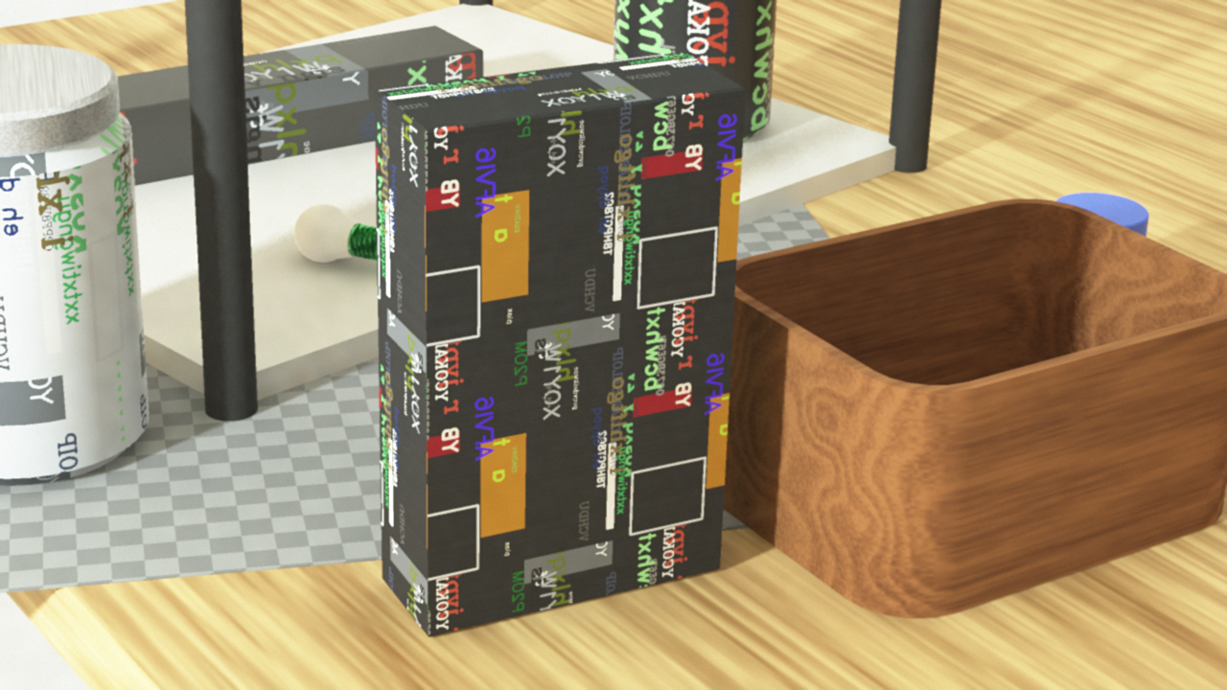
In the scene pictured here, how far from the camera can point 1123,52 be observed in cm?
130.4

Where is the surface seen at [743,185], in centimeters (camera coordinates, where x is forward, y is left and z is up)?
(106.0, -5.9, 7.3)

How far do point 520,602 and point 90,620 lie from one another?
135 mm

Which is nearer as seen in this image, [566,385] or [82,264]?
[566,385]

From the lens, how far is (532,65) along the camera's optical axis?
121.1 centimetres

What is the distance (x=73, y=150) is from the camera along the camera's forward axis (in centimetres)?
76.7

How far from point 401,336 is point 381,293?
17 mm

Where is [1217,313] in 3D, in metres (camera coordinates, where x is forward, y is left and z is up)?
(0.769, -0.199, 0.010)

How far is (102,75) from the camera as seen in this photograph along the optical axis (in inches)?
31.02

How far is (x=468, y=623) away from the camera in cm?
72.7

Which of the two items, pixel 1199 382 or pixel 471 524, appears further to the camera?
pixel 1199 382

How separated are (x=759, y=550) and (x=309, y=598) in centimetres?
15.1

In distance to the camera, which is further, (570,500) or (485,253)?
(570,500)

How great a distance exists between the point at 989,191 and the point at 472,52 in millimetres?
254

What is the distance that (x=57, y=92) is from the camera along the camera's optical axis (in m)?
0.77

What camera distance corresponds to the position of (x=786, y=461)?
76.5 centimetres

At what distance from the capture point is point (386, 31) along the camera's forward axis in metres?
1.26
